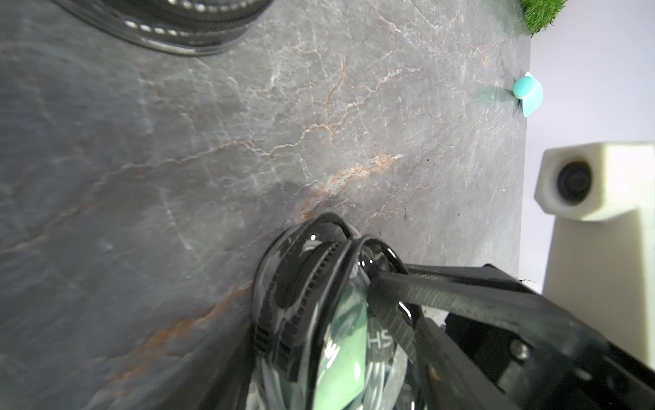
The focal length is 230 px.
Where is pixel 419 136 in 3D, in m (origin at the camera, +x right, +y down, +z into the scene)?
(0.074, -0.052, 0.184)

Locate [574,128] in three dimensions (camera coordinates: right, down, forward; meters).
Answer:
(0.493, -0.143, 0.450)

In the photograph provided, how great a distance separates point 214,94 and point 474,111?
0.28m

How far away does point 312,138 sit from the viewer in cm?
11.5

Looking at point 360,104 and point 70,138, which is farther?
point 360,104

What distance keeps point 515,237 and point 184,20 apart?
612 millimetres

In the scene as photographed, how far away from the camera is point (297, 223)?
11.3cm

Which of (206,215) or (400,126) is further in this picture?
(400,126)

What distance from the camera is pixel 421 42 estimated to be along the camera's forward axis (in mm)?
176

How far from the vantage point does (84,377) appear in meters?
0.07

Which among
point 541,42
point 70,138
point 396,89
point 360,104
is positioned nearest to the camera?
point 70,138

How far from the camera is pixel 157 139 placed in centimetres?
7.4

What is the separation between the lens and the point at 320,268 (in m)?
0.09

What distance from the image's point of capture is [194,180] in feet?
0.27

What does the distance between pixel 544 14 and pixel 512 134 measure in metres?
0.21

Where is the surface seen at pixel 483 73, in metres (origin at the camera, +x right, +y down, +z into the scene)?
(0.189, -0.150, 0.275)

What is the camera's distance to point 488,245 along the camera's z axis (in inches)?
13.41

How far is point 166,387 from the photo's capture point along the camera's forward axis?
82 millimetres

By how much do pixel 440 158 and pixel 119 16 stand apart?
0.22 metres

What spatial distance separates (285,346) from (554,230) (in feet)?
0.44

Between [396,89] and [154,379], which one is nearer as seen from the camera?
[154,379]

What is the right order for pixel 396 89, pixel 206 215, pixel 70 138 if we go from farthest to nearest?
pixel 396 89 → pixel 206 215 → pixel 70 138

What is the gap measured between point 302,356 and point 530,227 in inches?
25.48
